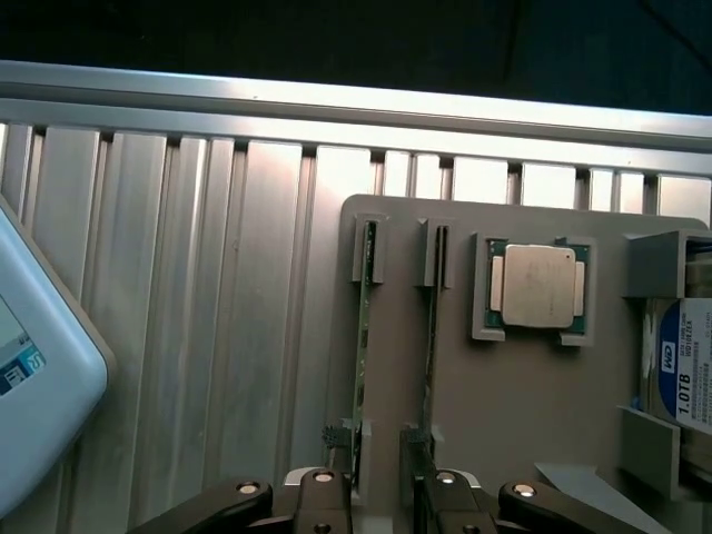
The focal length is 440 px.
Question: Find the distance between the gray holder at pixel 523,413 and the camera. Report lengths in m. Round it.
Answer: 0.24 metres

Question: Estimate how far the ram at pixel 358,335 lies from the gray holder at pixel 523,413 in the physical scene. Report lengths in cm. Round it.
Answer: 10 centimetres

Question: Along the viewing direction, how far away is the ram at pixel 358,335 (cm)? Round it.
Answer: 22 centimetres

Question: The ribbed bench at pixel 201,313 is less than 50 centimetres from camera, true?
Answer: Yes

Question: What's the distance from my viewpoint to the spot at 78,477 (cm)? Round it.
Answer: 25 centimetres

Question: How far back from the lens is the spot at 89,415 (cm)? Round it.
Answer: 22 centimetres

